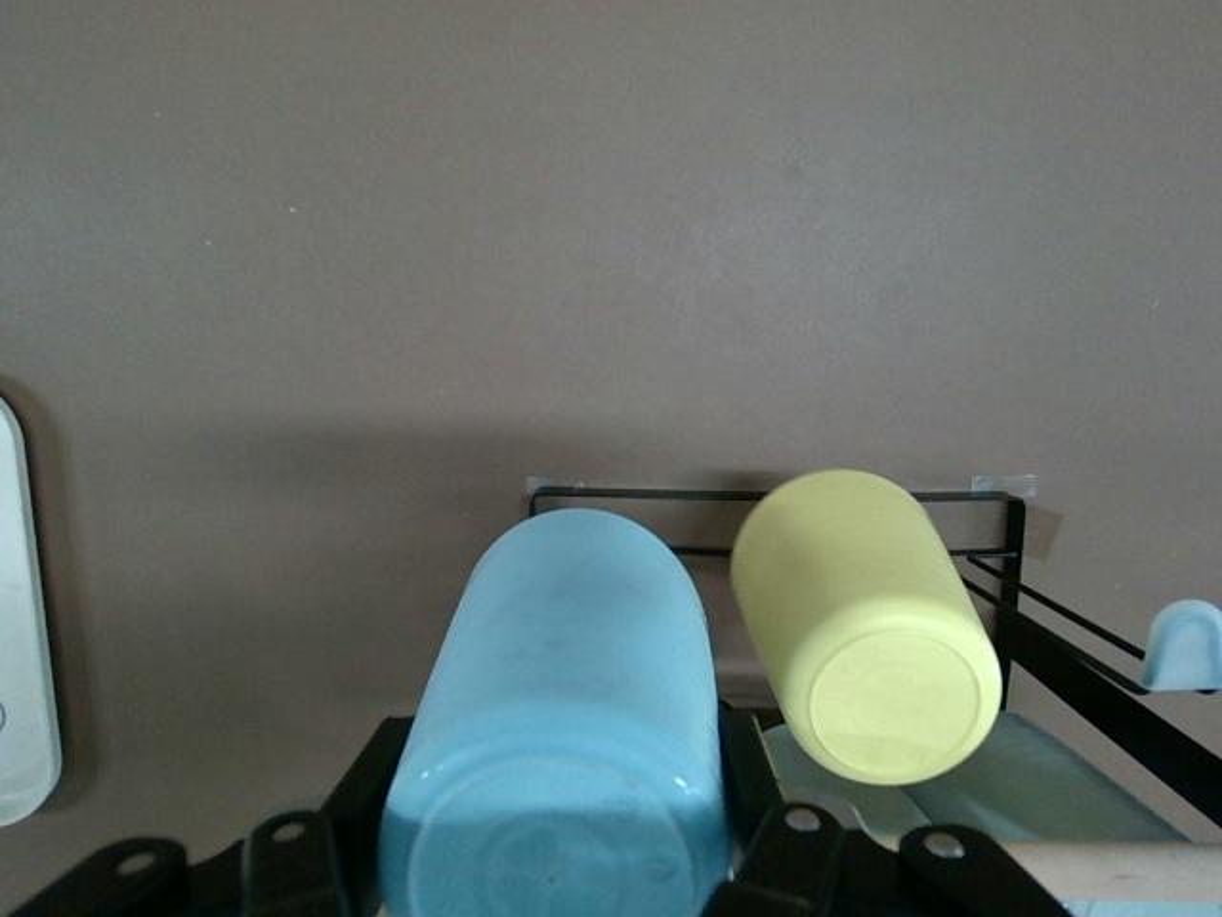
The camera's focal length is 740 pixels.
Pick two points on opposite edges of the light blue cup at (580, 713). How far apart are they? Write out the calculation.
True size ≈ 5.4 cm
Edges: (419, 713), (716, 713)
Size in the image = 716 − 419 = 297 px
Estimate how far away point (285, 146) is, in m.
0.319
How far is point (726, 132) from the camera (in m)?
0.322
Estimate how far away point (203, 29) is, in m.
0.311
